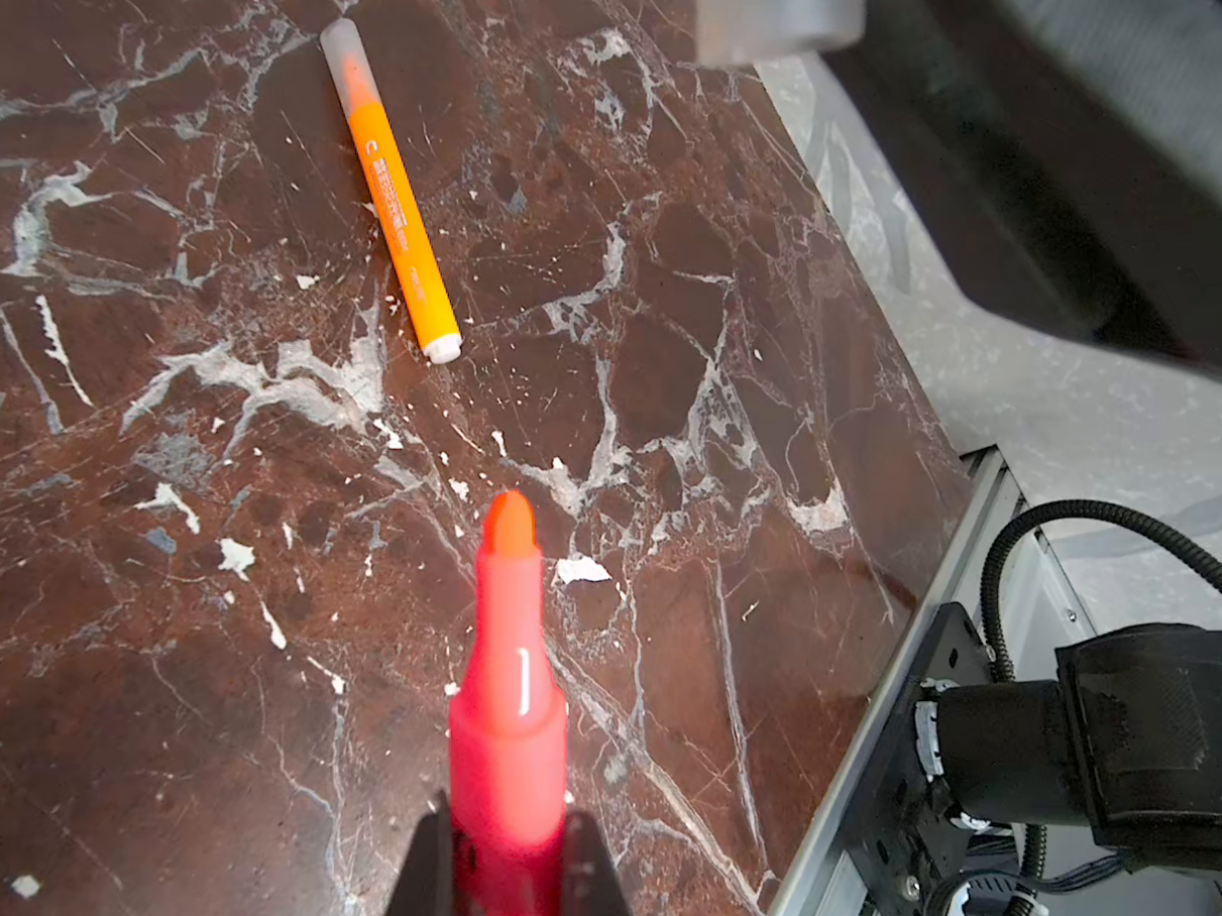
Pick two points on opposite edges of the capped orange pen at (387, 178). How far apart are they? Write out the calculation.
Real size ≈ 13.7 cm
Opposite edges: (336, 20), (447, 362)
Size in pixels = √((447 − 336)² + (362 − 20)²) = 360 px
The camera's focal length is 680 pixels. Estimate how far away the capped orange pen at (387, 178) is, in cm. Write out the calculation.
Distance from the camera = focal length × real size ÷ size in pixels = 680 × 13.7 ÷ 360 = 25.9 cm
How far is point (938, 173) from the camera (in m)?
0.078
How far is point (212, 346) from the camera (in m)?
0.213
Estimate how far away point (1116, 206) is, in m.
0.062
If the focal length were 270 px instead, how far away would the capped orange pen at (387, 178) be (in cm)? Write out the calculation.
Distance from the camera = focal length × real size ÷ size in pixels = 270 × 13.7 ÷ 360 = 10.3 cm
